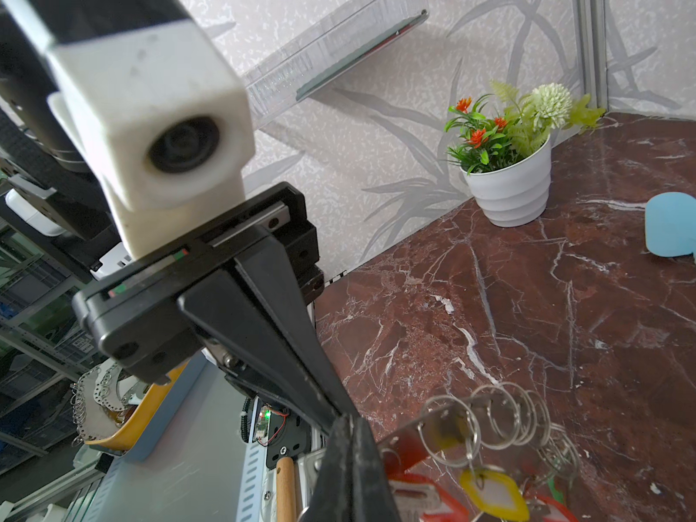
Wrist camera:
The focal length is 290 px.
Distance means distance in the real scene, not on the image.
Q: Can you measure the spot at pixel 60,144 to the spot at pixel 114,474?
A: 717 millimeters
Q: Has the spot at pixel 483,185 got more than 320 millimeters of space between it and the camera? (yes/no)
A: yes
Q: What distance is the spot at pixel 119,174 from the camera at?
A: 63 millimeters
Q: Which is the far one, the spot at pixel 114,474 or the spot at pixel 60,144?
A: the spot at pixel 114,474
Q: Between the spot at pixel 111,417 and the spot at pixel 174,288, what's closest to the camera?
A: the spot at pixel 174,288
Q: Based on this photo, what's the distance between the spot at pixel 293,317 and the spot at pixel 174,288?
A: 45 millimeters
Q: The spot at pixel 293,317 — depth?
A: 116 millimeters
